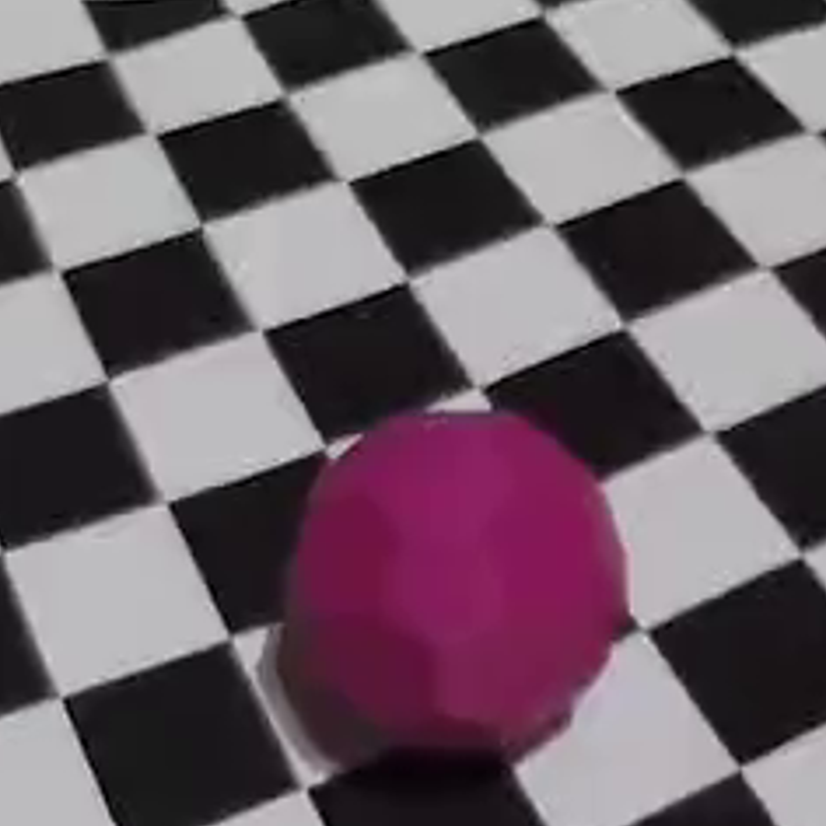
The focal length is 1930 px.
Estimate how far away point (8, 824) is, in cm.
19.1
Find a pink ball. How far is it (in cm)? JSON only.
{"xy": [456, 572], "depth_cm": 17.6}
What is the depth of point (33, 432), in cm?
21.8
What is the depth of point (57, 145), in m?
0.244
